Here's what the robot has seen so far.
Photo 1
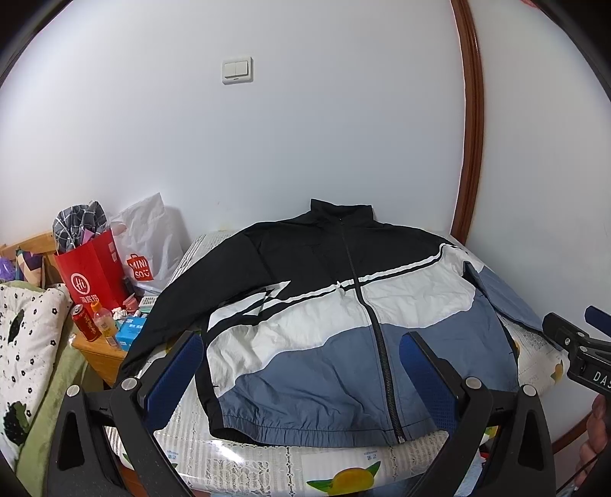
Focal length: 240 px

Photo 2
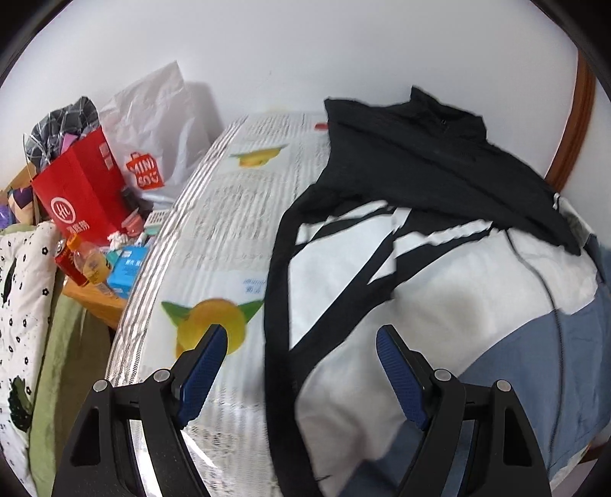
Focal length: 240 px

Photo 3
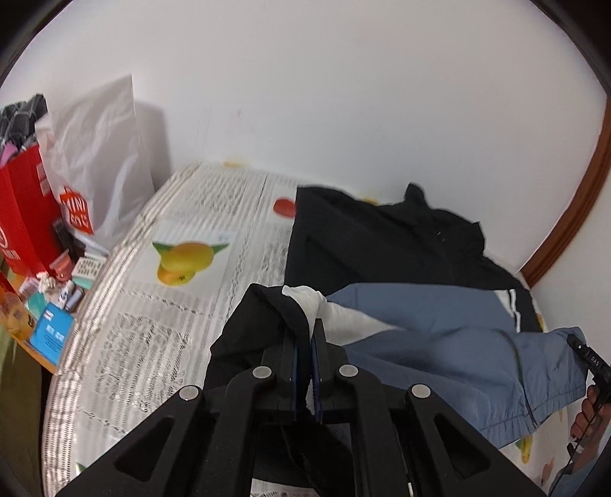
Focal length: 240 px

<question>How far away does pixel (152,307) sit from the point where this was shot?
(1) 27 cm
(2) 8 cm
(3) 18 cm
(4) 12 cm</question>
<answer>(3)</answer>
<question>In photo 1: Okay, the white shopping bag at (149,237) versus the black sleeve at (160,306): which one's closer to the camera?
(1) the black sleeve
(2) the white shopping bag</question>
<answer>(1)</answer>
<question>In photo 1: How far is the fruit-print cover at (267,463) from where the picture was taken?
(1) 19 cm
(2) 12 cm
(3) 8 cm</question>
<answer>(1)</answer>
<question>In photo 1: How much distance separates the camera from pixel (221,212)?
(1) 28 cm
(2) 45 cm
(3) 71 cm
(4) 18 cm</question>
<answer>(3)</answer>
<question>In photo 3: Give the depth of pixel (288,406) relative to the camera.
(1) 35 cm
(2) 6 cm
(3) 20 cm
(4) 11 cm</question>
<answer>(2)</answer>
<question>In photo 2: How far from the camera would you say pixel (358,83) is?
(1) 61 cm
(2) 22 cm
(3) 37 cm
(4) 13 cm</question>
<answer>(3)</answer>
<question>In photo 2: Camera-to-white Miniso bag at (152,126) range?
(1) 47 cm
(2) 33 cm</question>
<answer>(2)</answer>
